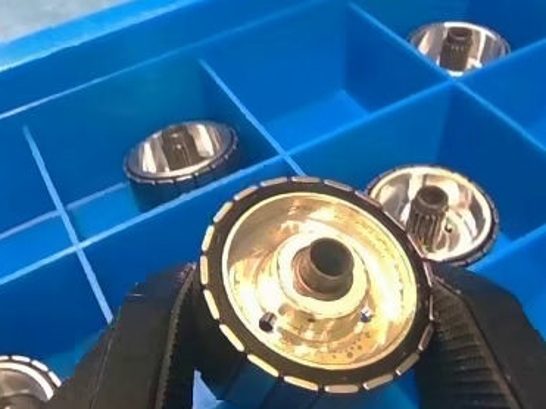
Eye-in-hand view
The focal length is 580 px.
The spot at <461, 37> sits 198 mm from the camera.
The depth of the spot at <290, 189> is 100 mm.
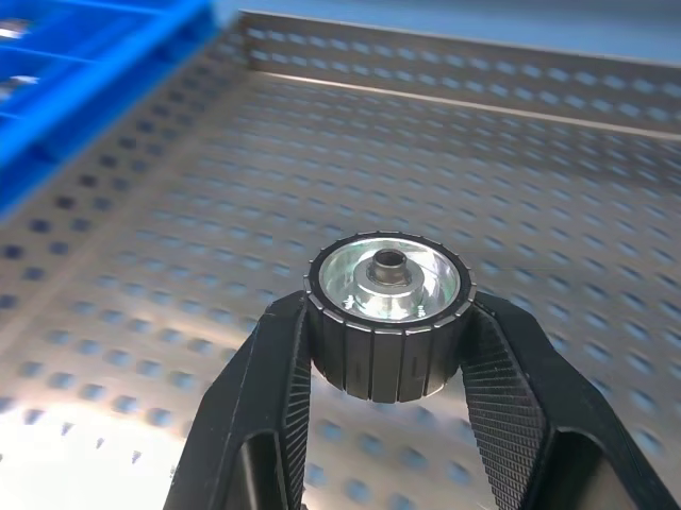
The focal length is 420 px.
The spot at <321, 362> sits 89 mm from the camera.
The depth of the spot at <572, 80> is 266 mm.
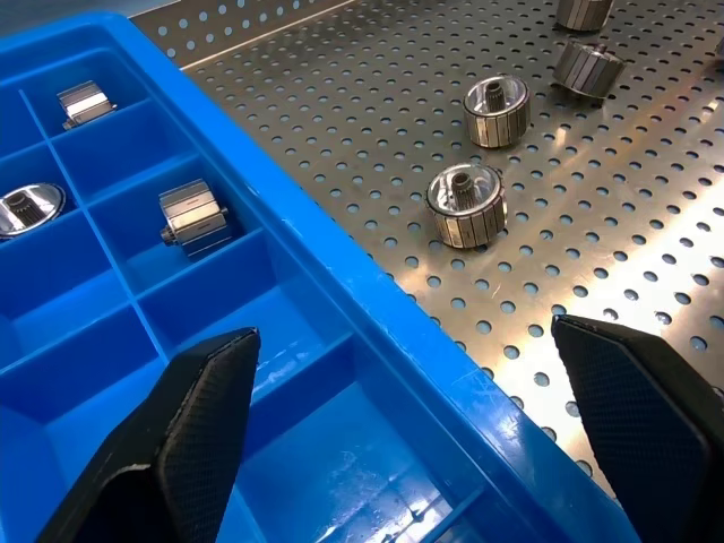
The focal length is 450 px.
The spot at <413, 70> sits 330 mm from the camera.
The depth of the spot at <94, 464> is 60 mm.
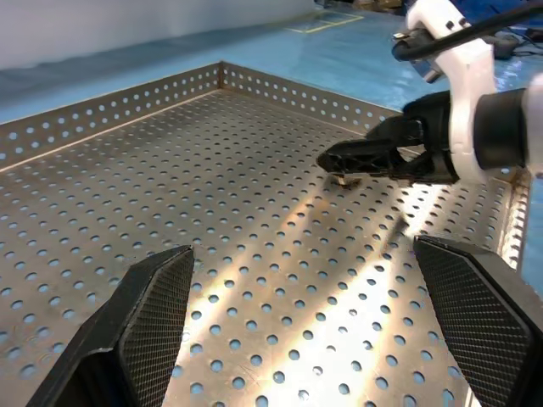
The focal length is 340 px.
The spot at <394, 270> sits 226 mm from the camera.
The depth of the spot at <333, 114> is 388 mm.
